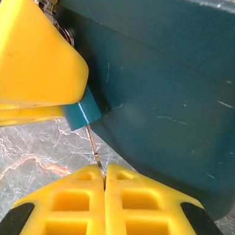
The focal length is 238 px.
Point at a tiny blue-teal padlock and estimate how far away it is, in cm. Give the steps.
Position in the image: (81, 114)
Edges: (65, 116), (95, 101)
Span in pixels = √((95 - 65)² + (116 - 101)²) = 34 px
Actual span ≈ 1.3 cm
Depth = focal length · actual span / span in pixels = 238 · 1.3 / 34 = 9.1 cm
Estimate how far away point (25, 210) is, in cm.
6.1
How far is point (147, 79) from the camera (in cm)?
7.1
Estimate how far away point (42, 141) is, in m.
0.21
